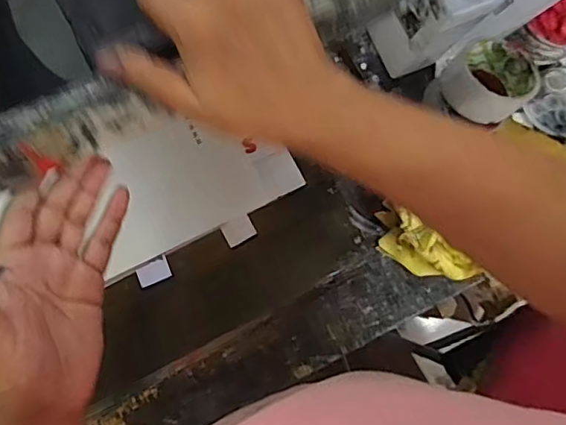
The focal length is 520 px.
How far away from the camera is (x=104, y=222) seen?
356mm

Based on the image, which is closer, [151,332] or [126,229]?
[126,229]

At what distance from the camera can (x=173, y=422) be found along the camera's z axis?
61.2cm

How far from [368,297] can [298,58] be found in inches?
16.33

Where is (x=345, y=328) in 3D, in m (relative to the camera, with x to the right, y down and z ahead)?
(0.066, 0.130, 0.656)

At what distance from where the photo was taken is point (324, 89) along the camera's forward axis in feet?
1.022

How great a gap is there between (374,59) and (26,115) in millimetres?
476

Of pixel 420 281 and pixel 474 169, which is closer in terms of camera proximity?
pixel 474 169

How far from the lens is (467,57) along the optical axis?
637 millimetres

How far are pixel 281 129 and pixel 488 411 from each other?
0.656ft

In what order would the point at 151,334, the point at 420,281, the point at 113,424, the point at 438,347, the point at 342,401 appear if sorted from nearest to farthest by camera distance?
1. the point at 342,401
2. the point at 113,424
3. the point at 420,281
4. the point at 151,334
5. the point at 438,347

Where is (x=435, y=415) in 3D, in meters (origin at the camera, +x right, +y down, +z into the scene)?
(0.086, 0.118, 0.355)

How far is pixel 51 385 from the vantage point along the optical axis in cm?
30.6

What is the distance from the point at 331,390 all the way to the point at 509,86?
0.411 metres

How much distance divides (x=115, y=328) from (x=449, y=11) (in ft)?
2.152

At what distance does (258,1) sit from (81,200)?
0.182 metres

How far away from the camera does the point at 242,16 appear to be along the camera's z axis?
286 mm

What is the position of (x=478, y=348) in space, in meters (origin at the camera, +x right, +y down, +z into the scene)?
(0.286, 0.197, 0.896)

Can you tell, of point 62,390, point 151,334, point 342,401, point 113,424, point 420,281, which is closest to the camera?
point 62,390

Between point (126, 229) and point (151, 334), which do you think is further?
point (151, 334)

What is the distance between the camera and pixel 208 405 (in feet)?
2.032

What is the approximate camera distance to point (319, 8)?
0.344 m

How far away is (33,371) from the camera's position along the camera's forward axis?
0.290m
